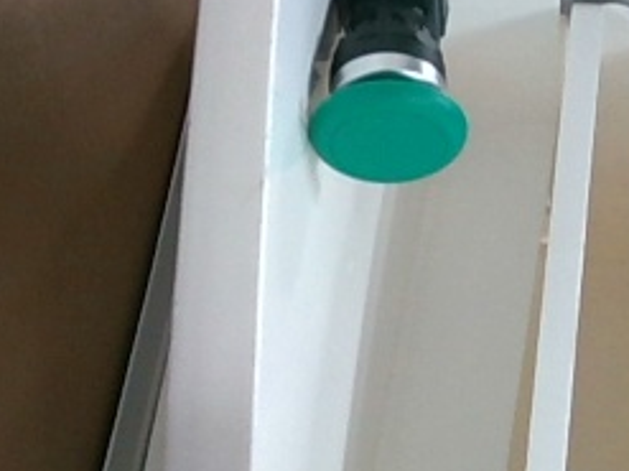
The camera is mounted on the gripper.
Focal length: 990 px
sensor-to-round green cap distance - 235 mm
the round green cap est. width - 37 mm
